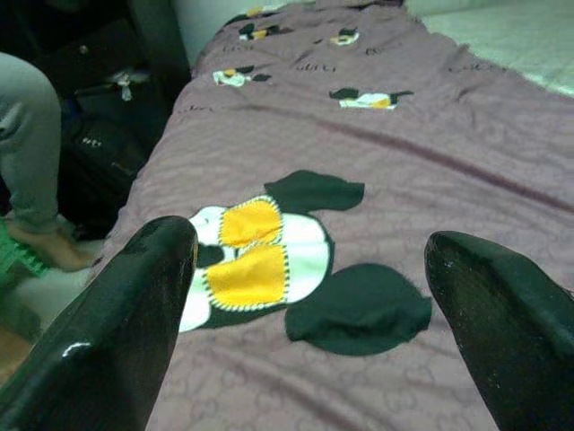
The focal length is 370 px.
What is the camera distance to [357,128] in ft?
1.638

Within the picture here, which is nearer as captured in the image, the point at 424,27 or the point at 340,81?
the point at 340,81

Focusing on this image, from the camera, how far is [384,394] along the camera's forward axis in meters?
0.195

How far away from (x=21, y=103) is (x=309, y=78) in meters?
0.561

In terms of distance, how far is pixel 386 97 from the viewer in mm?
598

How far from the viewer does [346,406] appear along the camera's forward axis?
190 millimetres

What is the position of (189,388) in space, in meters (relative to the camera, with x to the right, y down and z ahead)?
(-0.055, 0.098, 0.206)

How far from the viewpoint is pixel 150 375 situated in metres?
0.072

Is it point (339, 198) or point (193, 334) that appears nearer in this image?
point (193, 334)

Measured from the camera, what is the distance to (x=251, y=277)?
29.5cm

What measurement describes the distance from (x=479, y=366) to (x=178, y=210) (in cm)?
36.7

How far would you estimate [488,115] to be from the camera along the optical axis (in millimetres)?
493

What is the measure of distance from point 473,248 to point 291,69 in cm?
79.8

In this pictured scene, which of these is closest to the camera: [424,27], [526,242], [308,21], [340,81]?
[526,242]

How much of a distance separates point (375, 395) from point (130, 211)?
34.6 centimetres

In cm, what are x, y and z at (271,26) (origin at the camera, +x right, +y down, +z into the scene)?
(-4.8, -58.0, 112.6)

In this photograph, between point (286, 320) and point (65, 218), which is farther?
point (65, 218)

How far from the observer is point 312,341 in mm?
235

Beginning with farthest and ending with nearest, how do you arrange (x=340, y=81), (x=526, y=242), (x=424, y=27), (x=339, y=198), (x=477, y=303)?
(x=424, y=27)
(x=340, y=81)
(x=339, y=198)
(x=526, y=242)
(x=477, y=303)

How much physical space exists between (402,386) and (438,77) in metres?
0.590

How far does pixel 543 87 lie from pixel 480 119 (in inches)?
7.25

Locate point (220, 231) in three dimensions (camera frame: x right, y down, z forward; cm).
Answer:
(-6.6, 1.6, 36.2)

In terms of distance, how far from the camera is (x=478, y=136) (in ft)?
1.495
